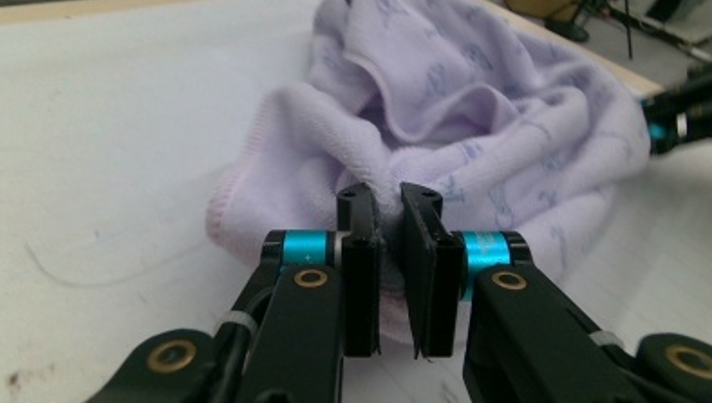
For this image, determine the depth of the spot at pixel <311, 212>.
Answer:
12.8 cm.
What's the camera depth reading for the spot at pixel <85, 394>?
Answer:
12.3 cm.
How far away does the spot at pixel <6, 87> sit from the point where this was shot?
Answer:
21.2 cm.
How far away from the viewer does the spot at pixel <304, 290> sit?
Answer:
6.6 cm.
